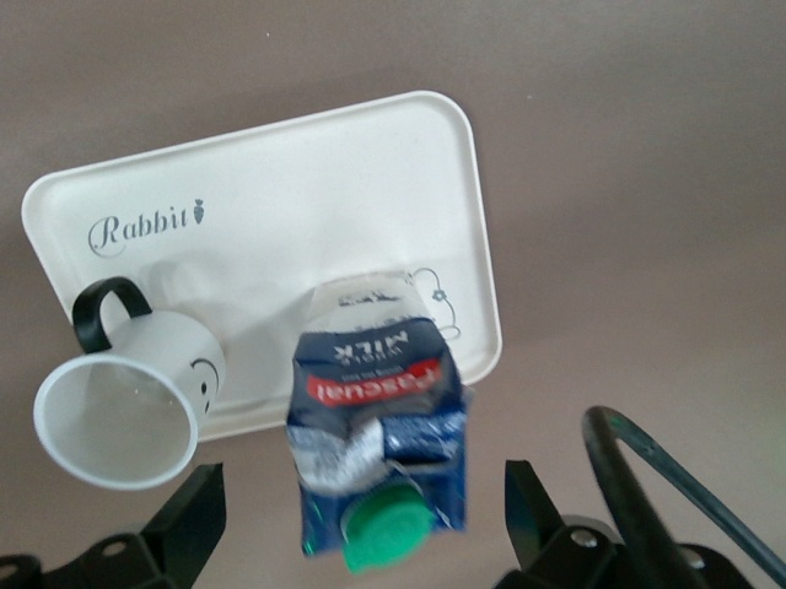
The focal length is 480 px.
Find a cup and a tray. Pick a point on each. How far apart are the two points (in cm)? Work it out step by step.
Cup: at (120, 410), depth ≈ 33.9 cm
Tray: at (227, 226), depth ≈ 33.3 cm
Gap in the image plane ≈ 15.4 cm
Depth gap = 33.9 - 33.3 = 0.6 cm
Total distance = √(gap in the image plane² + depth gap²) = √(15.4² + 0.6²) = 15.4 cm
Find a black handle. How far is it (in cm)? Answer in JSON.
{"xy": [86, 313], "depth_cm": 28.0}
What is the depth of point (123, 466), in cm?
31.3
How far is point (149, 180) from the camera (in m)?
0.320
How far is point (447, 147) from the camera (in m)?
0.322
